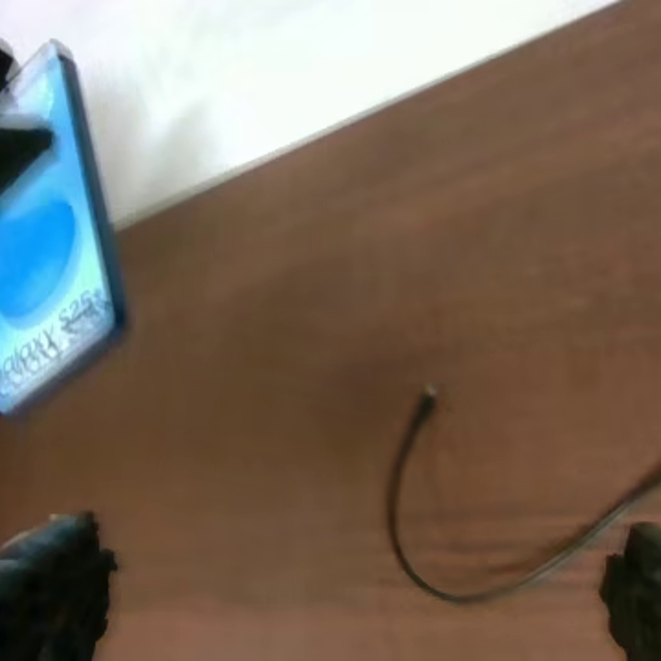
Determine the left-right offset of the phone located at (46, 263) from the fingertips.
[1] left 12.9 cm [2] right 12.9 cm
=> [1]
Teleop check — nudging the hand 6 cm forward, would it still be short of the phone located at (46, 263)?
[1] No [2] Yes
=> [2]
